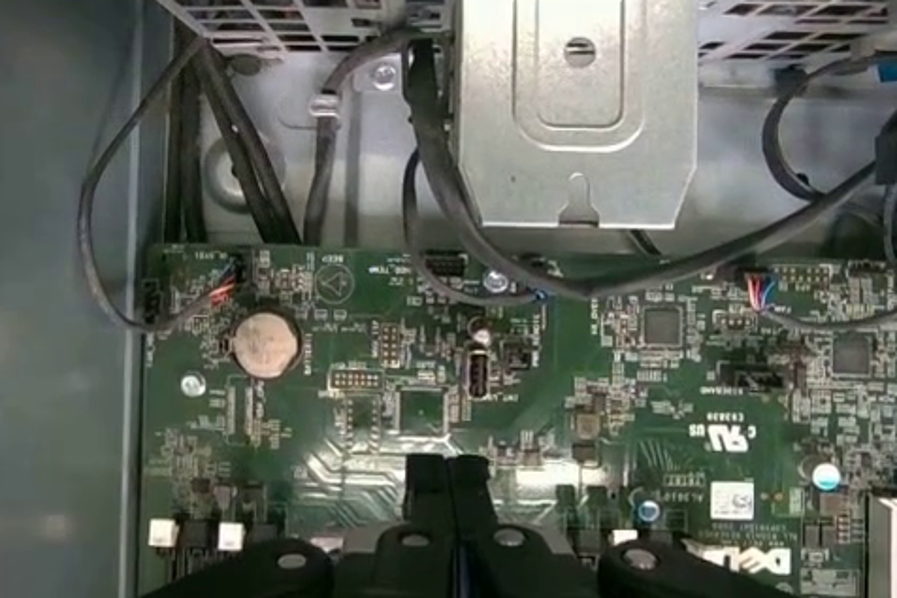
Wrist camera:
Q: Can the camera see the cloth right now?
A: no
Q: Where in the image do you see the metal drive cage, and how far from the camera (in millimeters)?
A: x=585, y=14, 152 mm
Q: Hey, how wide's the coin battery? Tell me briefly.
A: About 22 mm, judging by the image.
